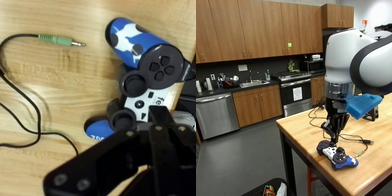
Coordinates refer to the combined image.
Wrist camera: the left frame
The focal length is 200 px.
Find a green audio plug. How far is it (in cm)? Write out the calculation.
Location: (57, 40)
Edge pixels: (37, 36), (85, 44)
Apparent size = √((85 − 37)² + (44 − 36)²) = 49 px
True size ≈ 5.2 cm
Depth = focal length × true size / apparent size = 200 × 5.2 / 49 = 21.2 cm
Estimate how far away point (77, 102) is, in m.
0.262
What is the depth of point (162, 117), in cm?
14.4
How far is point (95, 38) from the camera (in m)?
0.227
